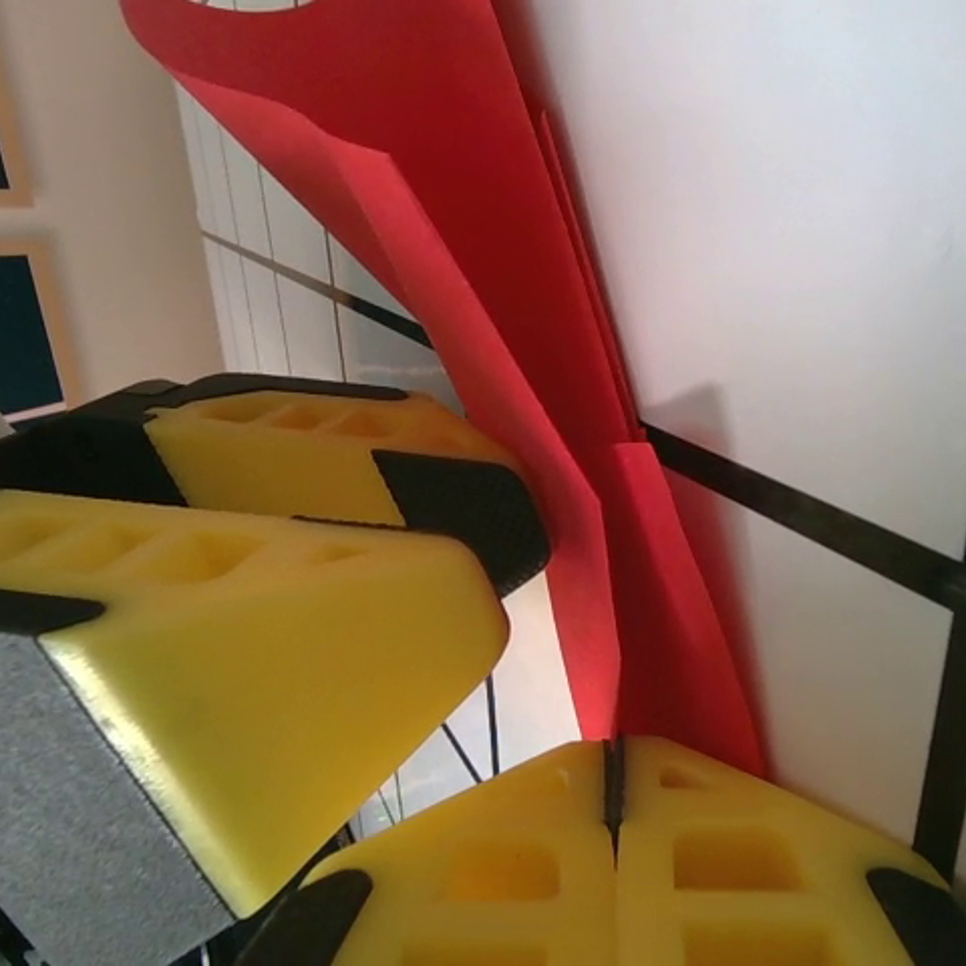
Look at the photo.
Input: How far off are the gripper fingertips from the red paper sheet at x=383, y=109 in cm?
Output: About 8.5 centimetres
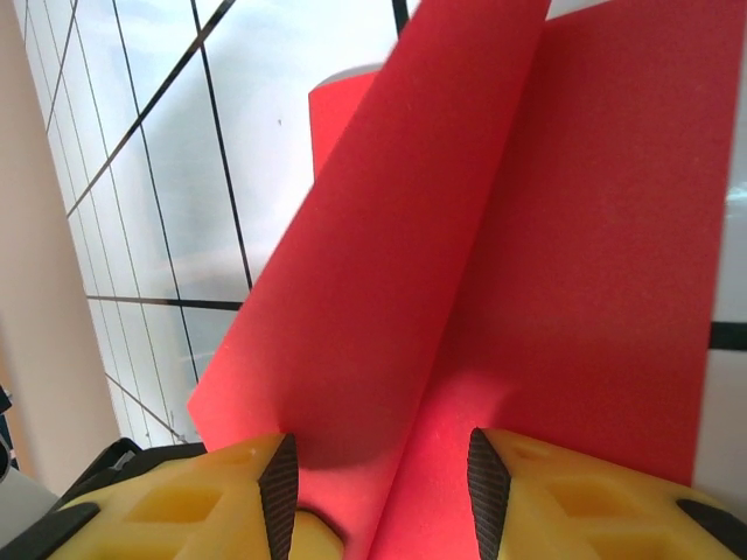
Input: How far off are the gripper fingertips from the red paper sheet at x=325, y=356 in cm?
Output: About 2.5 centimetres
